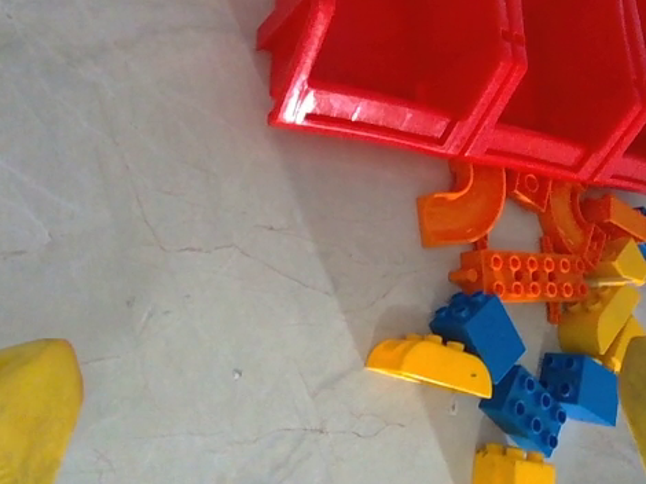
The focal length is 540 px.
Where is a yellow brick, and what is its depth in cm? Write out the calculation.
Location: (503, 468)
Endpoints: (474, 468), (553, 468)
Size in pixels = 553 − 474 = 79 px
True size ≈ 4.3 cm
Distance from the camera = focal length × true size / size in pixels = 540 × 4.3 / 79 = 29.4 cm
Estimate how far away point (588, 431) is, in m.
0.37
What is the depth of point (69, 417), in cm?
9.2
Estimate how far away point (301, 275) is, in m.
0.28
